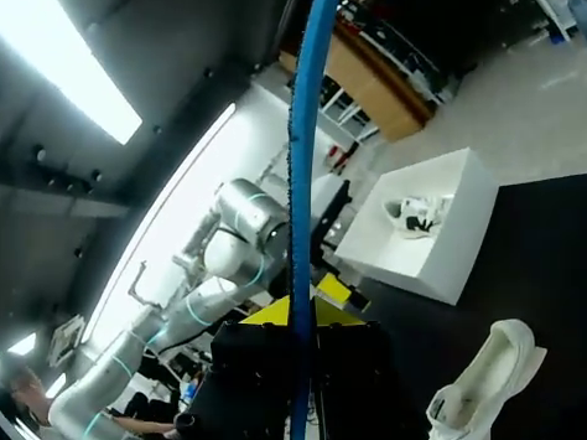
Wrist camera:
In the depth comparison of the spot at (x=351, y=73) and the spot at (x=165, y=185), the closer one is the spot at (x=351, y=73).
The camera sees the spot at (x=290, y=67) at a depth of 440 cm.
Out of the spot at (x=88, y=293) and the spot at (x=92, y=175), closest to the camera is the spot at (x=92, y=175).
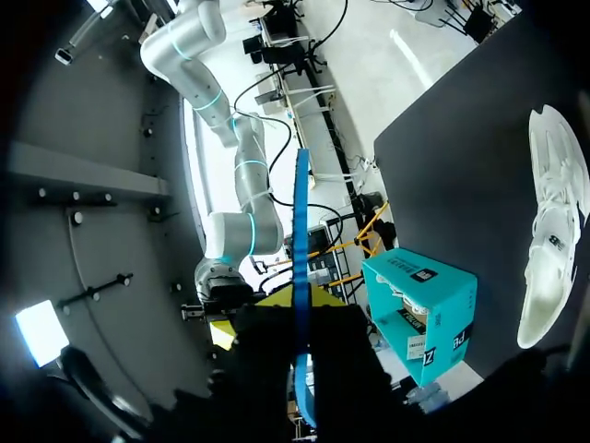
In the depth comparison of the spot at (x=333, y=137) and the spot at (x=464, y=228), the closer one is the spot at (x=464, y=228).
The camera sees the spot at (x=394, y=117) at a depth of 146 cm.
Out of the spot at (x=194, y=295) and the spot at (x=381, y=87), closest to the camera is the spot at (x=381, y=87).
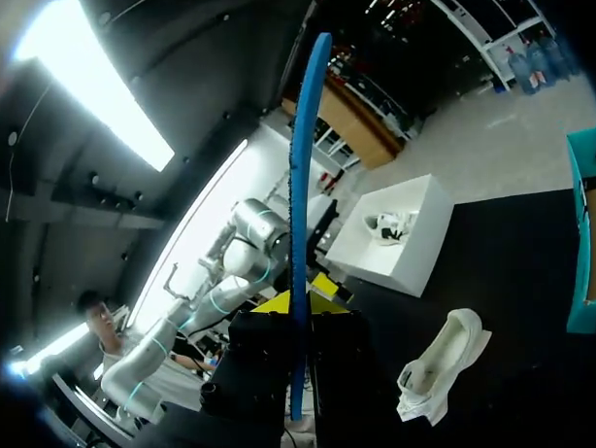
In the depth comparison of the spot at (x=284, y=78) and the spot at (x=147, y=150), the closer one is the spot at (x=147, y=150).
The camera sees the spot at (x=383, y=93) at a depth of 263 cm.
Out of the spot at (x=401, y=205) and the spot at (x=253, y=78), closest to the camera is the spot at (x=401, y=205).
